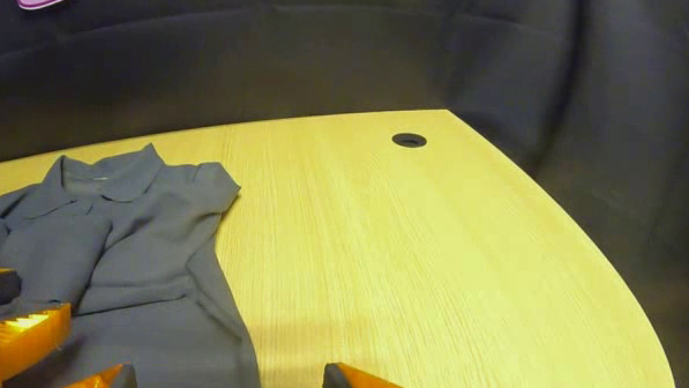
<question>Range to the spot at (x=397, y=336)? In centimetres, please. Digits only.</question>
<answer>25.7</answer>
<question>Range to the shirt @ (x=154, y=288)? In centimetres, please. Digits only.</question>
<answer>26.8</answer>
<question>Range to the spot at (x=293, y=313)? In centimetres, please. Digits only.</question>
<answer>27.3</answer>
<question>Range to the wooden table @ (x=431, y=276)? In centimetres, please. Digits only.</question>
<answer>31.4</answer>
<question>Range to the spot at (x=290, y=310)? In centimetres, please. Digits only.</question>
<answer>27.6</answer>
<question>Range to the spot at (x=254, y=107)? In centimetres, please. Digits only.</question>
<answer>62.6</answer>
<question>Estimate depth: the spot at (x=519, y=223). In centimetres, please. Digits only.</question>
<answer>38.3</answer>
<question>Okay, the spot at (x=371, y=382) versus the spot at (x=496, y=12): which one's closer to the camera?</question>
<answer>spot at (x=371, y=382)</answer>
